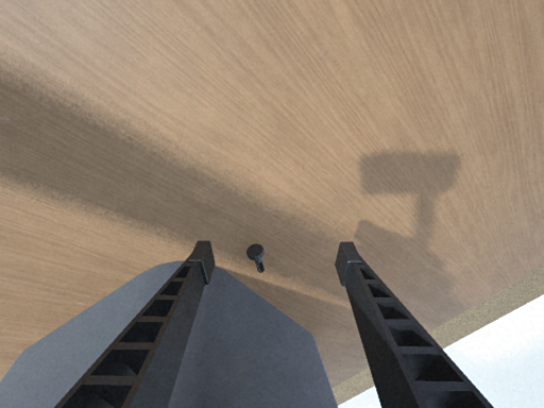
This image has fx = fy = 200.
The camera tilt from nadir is 35 deg.
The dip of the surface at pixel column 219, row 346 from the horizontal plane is 90 deg.
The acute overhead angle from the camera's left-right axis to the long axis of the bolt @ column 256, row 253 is 80 deg.
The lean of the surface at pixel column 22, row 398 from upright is 0 deg.
